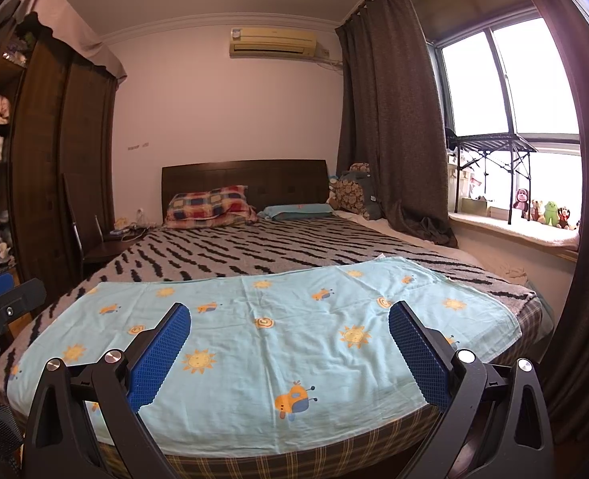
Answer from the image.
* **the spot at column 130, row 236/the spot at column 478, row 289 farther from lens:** the spot at column 130, row 236
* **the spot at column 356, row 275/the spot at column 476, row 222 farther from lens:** the spot at column 476, row 222
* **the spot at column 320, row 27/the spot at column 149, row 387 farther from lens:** the spot at column 320, row 27
